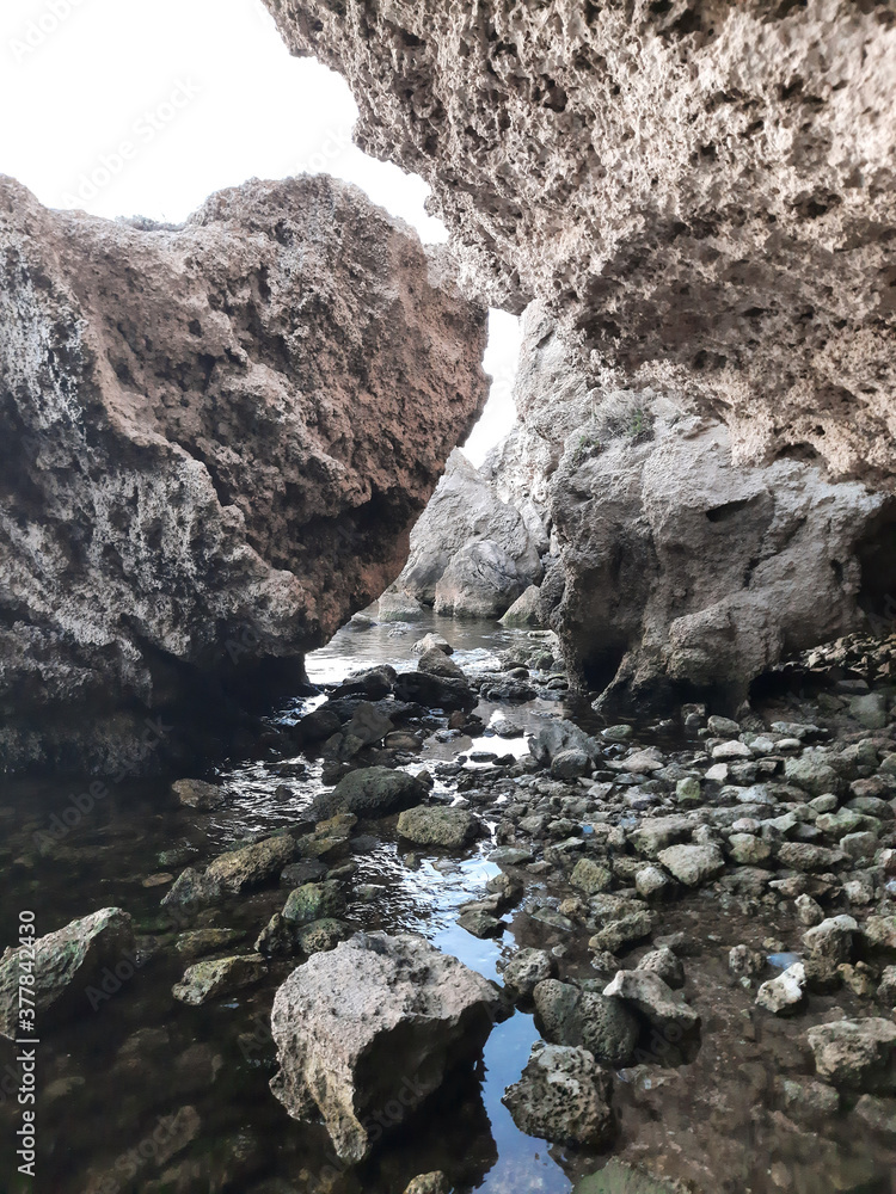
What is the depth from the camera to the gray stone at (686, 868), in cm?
430.5
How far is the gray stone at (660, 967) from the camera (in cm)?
343.0
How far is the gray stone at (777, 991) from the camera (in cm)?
321.1
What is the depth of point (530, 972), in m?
3.506
